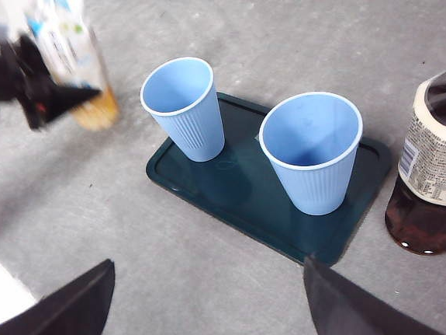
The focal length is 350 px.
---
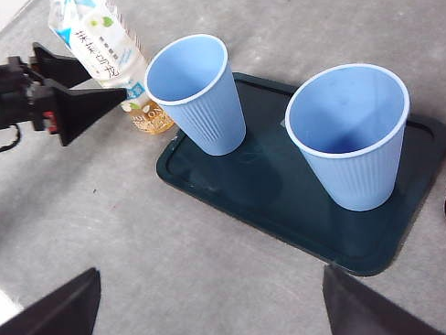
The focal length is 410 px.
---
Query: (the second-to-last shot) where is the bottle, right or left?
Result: right
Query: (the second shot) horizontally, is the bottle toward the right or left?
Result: left
